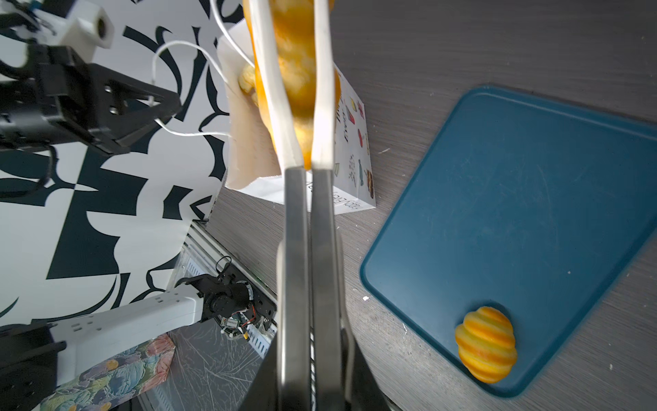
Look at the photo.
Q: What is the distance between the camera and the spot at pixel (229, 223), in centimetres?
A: 66.2 cm.
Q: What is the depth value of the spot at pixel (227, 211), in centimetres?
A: 67.3 cm.
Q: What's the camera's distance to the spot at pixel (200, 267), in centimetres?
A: 69.9 cm.
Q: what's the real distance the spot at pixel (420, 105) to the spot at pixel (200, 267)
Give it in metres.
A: 0.700 m.
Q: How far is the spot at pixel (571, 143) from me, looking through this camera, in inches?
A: 12.5 in.
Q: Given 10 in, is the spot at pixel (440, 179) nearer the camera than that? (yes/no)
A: No.
